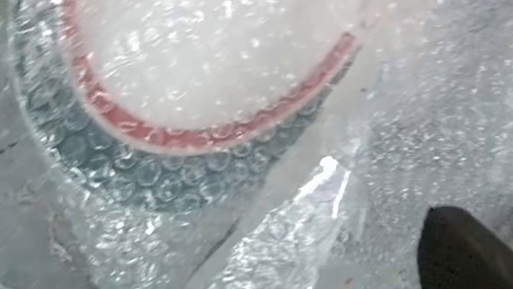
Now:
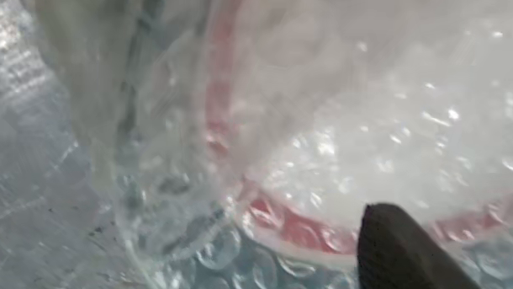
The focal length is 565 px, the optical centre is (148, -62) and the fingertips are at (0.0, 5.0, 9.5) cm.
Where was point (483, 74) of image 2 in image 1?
out of view
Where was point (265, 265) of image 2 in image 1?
[112, 151]
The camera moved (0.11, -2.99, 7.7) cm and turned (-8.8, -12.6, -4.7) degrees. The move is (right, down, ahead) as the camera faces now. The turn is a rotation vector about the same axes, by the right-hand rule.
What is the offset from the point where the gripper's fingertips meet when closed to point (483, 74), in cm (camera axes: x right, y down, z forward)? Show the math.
In image 1: out of view, so can't triangulate
Depth ≈ 13.0 cm
Right of the camera ≈ 7.7 cm
Down from the camera ≈ 2.9 cm
From the fingertips = (right, down, depth) - fingertips = (7.7, 2.9, 13.0) - (0.0, 5.0, 9.5) = (7.7, -2.1, 3.5) cm
If I closed now, would that point be between the fingertips? no
